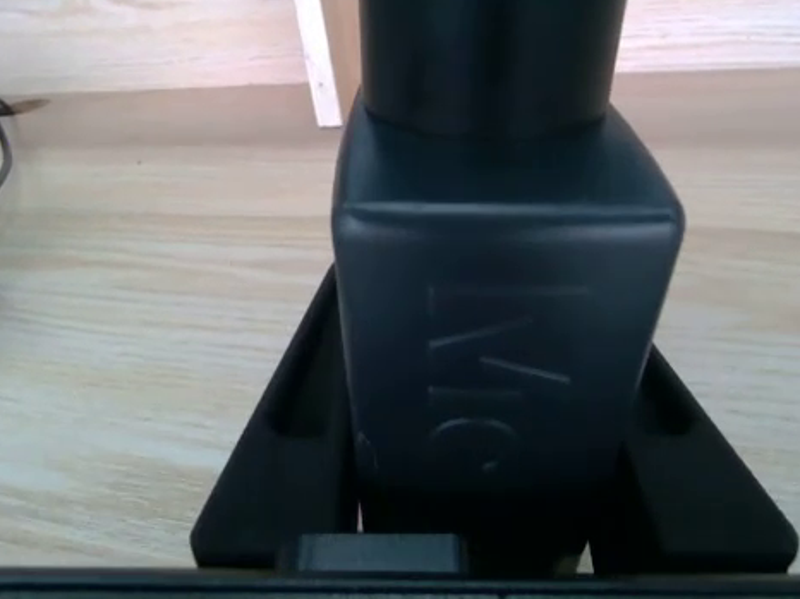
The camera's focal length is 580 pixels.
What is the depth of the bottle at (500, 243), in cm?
6.0
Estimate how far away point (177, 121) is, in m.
0.411
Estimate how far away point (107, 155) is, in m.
0.370
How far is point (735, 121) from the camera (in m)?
0.294
